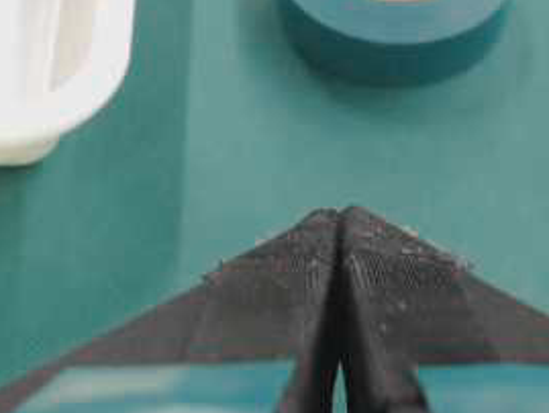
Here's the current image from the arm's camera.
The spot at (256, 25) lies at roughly 35.3cm from the camera.
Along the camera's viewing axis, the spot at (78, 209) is 31.3cm out.
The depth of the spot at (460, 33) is 33.0cm.
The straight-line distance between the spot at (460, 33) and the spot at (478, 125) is 2.4cm.
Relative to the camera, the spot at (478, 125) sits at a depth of 33.2cm.
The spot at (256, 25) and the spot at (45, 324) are 10.7cm apart.
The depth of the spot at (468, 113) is 33.5cm.
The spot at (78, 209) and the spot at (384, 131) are 7.9cm apart.
